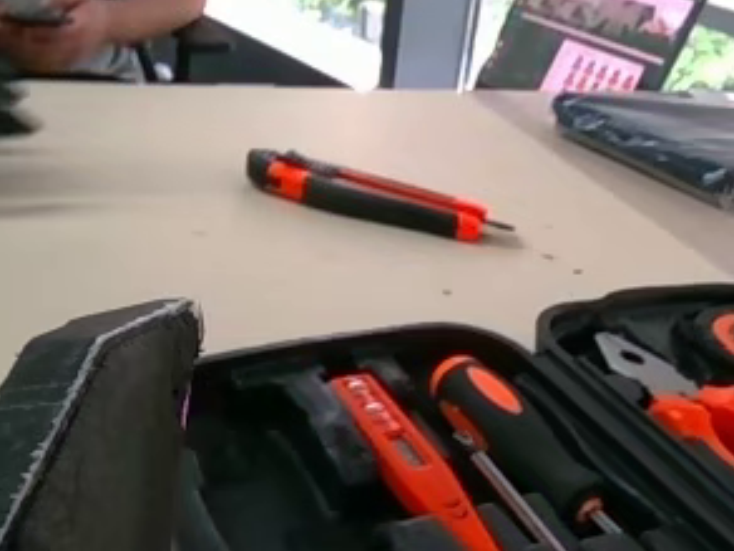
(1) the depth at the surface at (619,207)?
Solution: roughly 0.594 metres
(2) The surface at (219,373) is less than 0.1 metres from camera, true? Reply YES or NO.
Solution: NO
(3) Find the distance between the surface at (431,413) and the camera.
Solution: roughly 0.335 metres
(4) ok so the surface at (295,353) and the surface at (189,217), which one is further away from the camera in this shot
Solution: the surface at (189,217)
